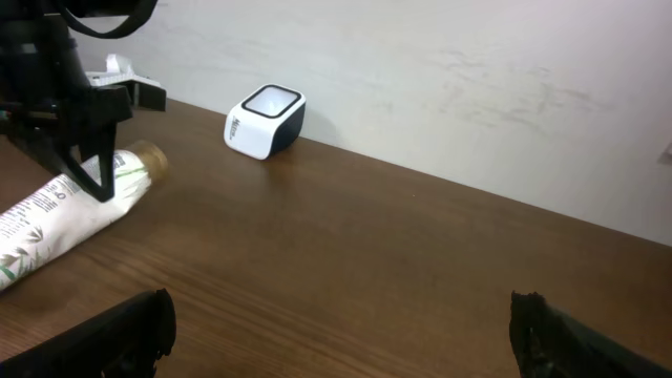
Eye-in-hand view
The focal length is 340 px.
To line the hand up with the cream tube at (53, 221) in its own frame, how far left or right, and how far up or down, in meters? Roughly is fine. left: 0.23 m; down: 0.07 m
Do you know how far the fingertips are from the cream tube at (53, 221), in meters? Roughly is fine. 0.30 m
